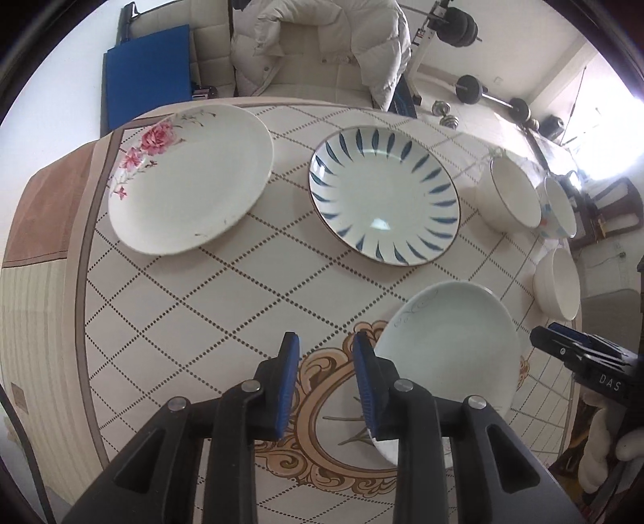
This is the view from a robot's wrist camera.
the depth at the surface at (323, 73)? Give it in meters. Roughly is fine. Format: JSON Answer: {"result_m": 0.63}
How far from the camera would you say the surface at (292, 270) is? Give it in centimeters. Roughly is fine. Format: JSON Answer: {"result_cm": 23}
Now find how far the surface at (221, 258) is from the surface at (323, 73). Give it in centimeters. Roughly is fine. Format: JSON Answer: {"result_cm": 78}
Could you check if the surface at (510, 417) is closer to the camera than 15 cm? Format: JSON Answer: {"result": false}
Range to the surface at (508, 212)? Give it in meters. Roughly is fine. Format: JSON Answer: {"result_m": 0.23}
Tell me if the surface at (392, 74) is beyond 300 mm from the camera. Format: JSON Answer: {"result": true}
